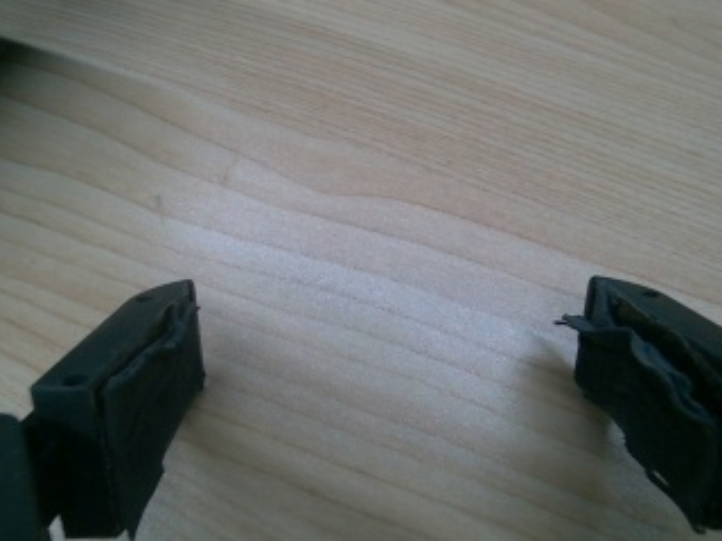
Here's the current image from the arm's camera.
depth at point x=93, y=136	5 inches
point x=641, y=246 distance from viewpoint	5 inches
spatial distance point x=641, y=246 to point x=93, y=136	6 inches
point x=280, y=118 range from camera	5 inches
